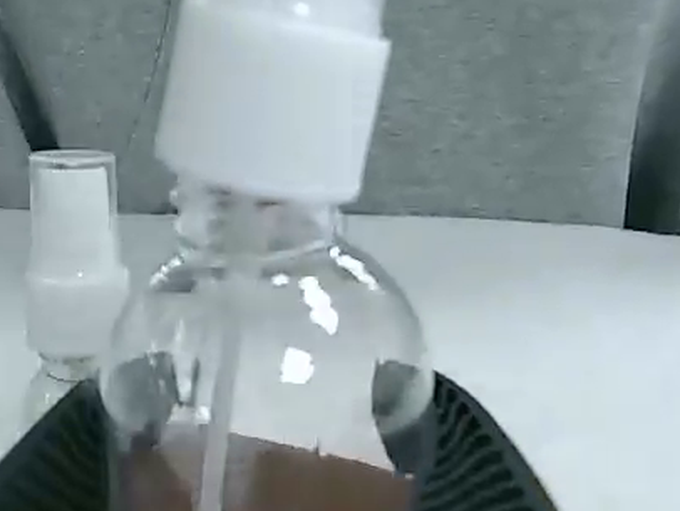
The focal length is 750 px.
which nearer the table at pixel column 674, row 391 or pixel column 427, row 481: Pixel column 427, row 481.
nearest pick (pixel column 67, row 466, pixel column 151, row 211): Pixel column 67, row 466.
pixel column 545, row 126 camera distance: 0.370 m.
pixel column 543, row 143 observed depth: 0.377 m.
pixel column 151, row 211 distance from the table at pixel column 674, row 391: 0.288 m.
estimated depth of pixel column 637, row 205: 0.398 m.
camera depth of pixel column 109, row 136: 0.405 m.
